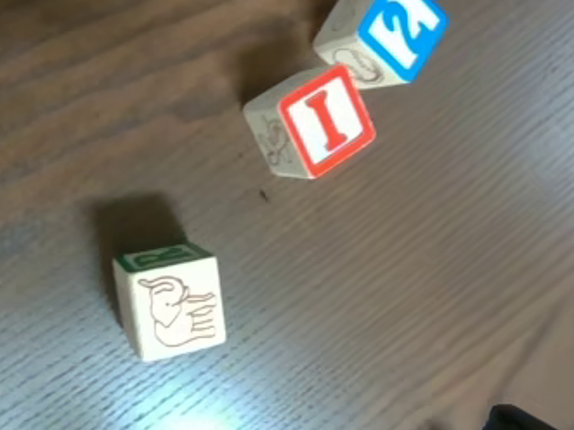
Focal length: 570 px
> If you stretched a string from the spot at (214, 6) straight to the spot at (281, 337), how long would it be?
(A) 131 mm
(B) 61 mm
A
> The spot at (375, 312) — depth?
(A) 111 mm
(B) 168 mm
(C) 254 mm
C
> what is distance of the spot at (214, 6) to the camera
(A) 563 mm
(B) 203 mm
(C) 338 mm
B
> I want to know how far the spot at (309, 292) is from the spot at (276, 378).
(A) 39 mm
(B) 25 mm
(C) 59 mm
A
